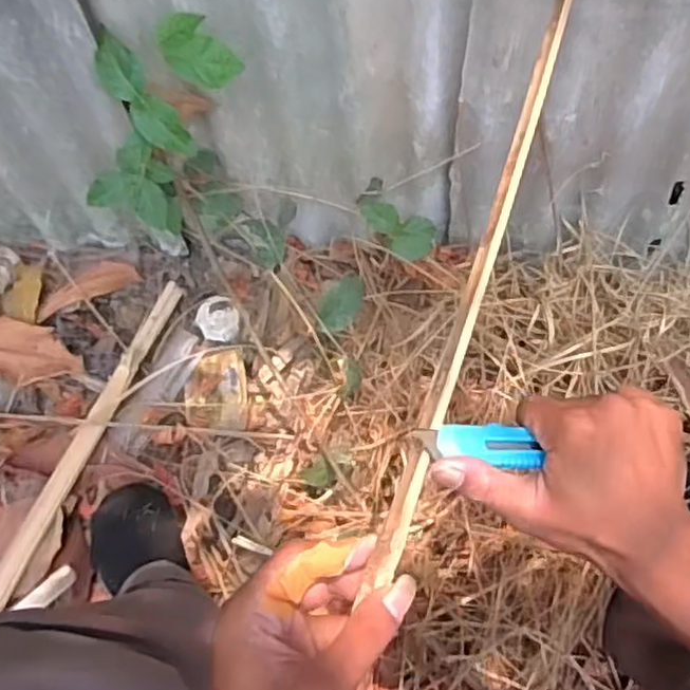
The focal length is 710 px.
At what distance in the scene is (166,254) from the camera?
1.014 meters

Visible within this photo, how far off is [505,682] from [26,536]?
560 millimetres

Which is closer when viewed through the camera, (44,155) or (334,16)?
(334,16)

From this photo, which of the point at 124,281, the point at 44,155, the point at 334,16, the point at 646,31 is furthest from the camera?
the point at 124,281

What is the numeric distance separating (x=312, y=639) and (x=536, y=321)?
58.8 cm

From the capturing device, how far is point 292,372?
92.8 cm

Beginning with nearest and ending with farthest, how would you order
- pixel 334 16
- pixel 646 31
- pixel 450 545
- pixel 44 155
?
1. pixel 646 31
2. pixel 334 16
3. pixel 450 545
4. pixel 44 155

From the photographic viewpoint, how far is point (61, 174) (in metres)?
0.917

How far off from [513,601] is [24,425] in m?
0.617

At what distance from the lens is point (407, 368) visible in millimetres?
868

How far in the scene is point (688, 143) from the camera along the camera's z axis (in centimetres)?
74.3

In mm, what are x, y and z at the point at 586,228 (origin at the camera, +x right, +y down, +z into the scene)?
(308, -146, 875)

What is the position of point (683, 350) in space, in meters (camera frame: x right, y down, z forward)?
(0.432, 0.007, 0.859)

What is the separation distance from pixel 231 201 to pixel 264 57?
18.2cm

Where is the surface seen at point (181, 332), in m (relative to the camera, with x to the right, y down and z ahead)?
(-0.204, -0.014, 0.960)

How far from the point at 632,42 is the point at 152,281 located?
65.2 centimetres

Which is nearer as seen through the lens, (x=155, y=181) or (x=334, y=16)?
(x=334, y=16)

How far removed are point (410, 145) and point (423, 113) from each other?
0.067m

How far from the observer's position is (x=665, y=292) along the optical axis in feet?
2.793

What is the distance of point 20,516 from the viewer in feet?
2.886

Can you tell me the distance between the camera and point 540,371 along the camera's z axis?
824 millimetres

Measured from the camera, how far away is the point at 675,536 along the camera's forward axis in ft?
1.118

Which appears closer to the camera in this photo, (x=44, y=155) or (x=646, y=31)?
(x=646, y=31)
